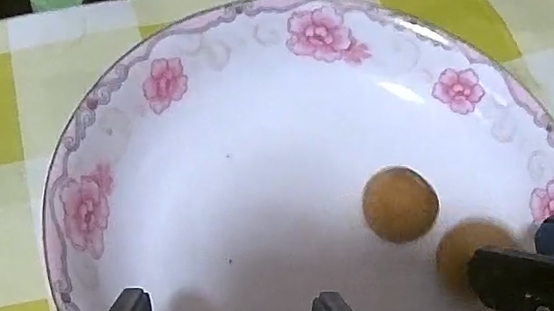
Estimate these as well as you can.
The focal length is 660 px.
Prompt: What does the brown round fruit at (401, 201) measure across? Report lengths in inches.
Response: Around 1.1in

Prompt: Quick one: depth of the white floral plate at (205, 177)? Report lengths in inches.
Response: Around 9.1in

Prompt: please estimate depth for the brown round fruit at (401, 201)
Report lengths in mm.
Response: Around 225mm

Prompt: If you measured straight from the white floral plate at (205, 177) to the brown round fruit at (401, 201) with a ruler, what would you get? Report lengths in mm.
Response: Around 69mm

